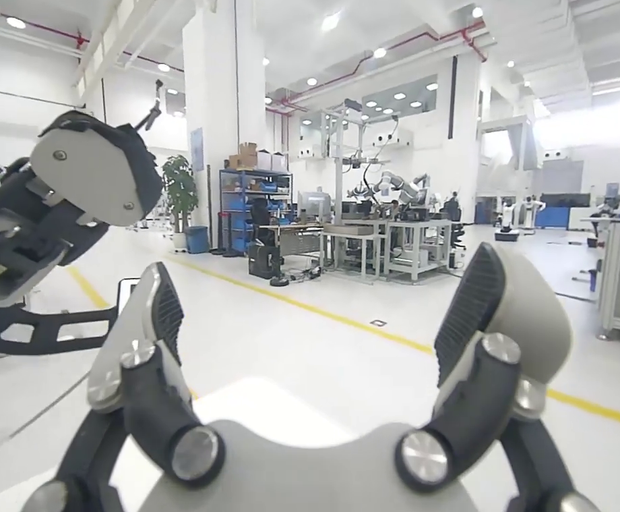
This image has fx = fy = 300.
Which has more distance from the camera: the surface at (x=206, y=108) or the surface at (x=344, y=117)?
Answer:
The surface at (x=206, y=108)
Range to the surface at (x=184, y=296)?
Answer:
Approx. 3.45 meters
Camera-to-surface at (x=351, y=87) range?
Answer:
Approx. 11.15 meters
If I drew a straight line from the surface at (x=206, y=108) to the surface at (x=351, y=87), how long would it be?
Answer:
Approx. 7.51 meters
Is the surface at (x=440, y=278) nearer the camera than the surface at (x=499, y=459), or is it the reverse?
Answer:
The surface at (x=499, y=459)
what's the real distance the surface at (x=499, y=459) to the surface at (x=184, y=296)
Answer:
Approx. 3.11 meters
